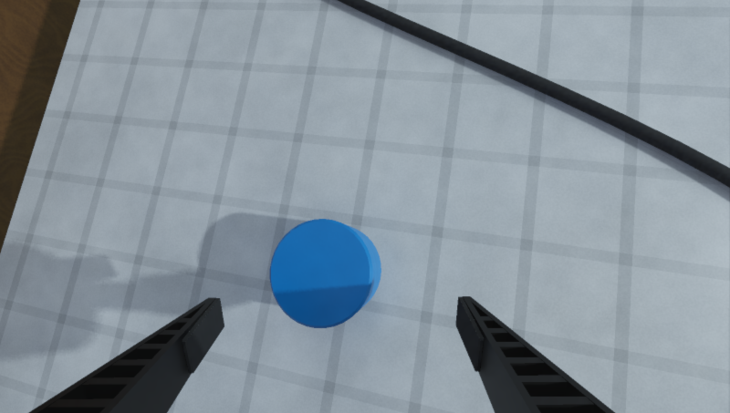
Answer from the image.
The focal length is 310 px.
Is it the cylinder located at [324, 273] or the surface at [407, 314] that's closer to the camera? the cylinder located at [324, 273]
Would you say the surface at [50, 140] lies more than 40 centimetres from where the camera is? nope
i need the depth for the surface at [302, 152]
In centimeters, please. 17.4 centimetres
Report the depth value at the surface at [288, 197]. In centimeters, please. 17.2 centimetres
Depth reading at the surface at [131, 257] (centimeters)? 18.3 centimetres
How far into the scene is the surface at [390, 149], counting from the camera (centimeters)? 16.6 centimetres
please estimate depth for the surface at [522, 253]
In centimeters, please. 14.7 centimetres
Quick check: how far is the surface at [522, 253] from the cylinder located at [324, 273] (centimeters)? 9.4 centimetres
